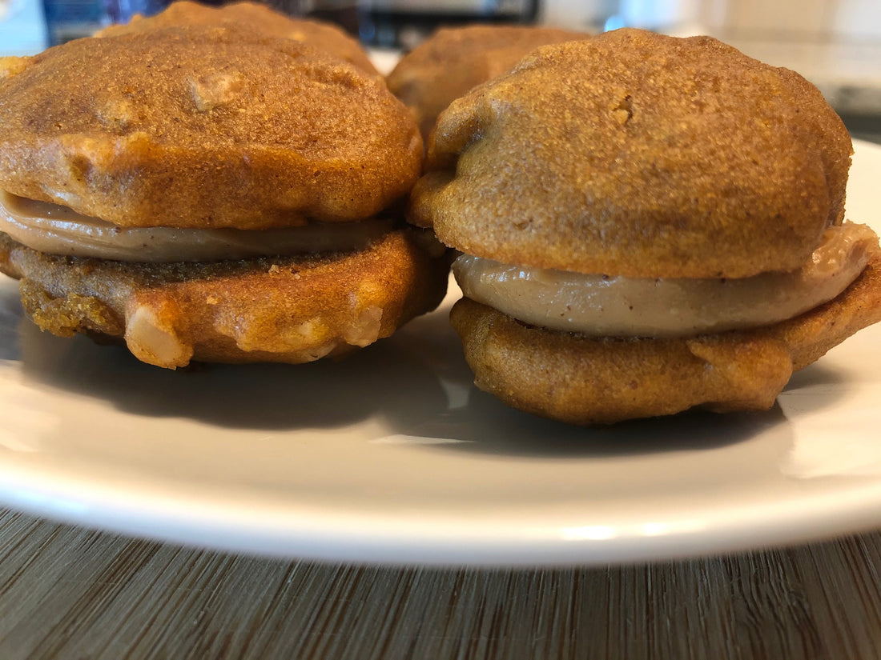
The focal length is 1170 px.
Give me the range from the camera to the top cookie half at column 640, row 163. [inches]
6.2 in
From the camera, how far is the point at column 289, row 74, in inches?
7.4 in
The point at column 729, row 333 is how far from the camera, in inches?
6.6 in
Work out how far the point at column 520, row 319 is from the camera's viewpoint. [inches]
6.9 in
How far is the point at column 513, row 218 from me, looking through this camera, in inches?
6.4 in
